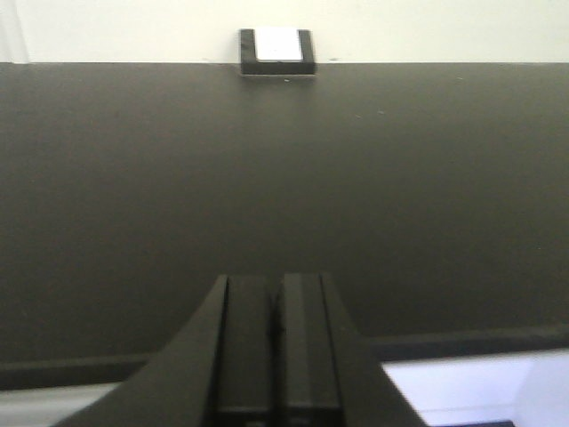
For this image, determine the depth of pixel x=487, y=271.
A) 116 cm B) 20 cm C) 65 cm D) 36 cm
D)
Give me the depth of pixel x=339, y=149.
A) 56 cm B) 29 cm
A)
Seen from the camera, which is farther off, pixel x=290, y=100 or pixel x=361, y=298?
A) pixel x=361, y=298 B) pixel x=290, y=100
B)
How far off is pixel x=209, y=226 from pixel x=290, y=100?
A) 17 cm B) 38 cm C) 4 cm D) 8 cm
B)
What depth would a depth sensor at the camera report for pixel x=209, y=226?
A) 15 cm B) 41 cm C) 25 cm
B)
